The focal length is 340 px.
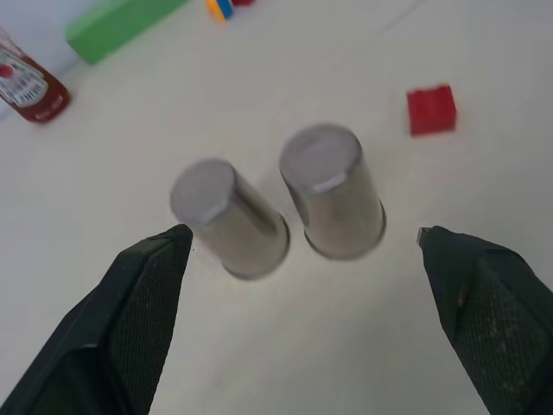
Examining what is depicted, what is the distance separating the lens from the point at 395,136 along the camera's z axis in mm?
254

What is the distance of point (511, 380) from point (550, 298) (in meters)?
0.017

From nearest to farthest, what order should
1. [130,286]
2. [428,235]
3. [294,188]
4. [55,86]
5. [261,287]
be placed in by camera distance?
[130,286], [428,235], [294,188], [261,287], [55,86]

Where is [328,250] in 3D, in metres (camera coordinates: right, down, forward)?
(0.034, 0.027, 0.221)

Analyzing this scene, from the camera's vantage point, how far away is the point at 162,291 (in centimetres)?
7.9

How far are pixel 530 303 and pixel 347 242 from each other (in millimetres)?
150

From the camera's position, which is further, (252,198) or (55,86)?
(55,86)

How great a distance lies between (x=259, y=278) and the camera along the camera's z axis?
0.234 meters

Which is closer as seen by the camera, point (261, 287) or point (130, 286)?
point (130, 286)

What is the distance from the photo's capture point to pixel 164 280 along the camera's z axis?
8.1 centimetres

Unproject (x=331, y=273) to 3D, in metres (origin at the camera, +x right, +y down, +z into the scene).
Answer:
(0.035, 0.041, 0.219)

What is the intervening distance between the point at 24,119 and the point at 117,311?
1.941ft

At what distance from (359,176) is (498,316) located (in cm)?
11.6

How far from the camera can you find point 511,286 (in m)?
0.064

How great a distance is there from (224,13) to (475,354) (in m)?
0.474

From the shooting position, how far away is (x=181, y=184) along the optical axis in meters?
0.199

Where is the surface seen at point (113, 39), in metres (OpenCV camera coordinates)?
(-0.244, -0.256, 0.506)

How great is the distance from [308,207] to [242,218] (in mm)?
37

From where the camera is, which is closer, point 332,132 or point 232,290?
point 332,132

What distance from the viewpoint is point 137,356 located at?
6.5 centimetres

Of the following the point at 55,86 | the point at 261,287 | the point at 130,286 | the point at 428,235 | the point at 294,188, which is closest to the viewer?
the point at 130,286

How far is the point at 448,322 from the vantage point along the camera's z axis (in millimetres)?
82

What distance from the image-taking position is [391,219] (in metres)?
0.225
